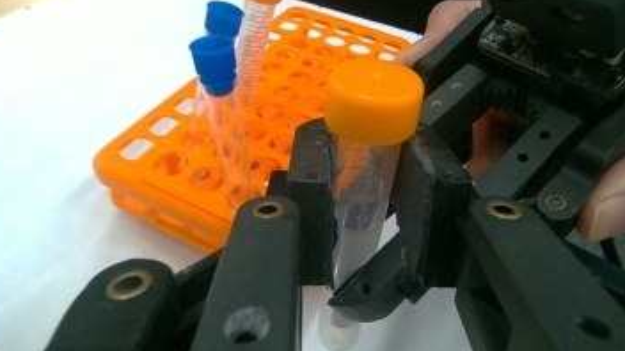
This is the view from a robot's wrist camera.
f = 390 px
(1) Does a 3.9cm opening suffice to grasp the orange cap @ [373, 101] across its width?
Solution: yes
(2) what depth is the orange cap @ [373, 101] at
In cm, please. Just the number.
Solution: 7.6
